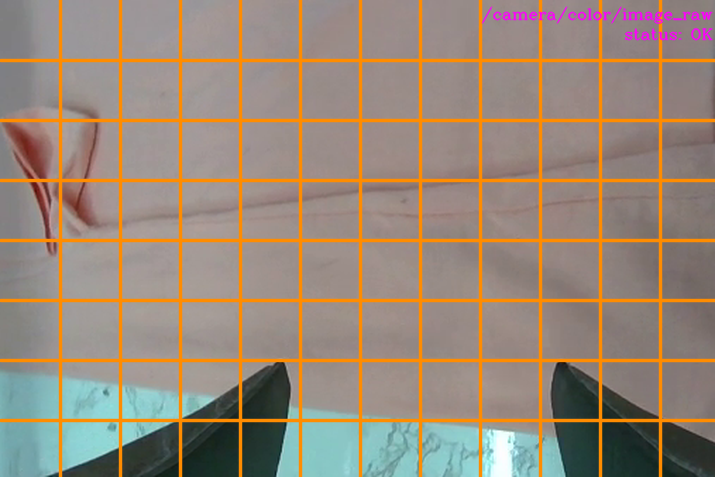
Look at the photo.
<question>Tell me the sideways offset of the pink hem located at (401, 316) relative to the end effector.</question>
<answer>Around 1.0 cm to the left.</answer>
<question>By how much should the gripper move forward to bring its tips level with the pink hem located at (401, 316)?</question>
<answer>9.2 cm from the fingertips.</answer>
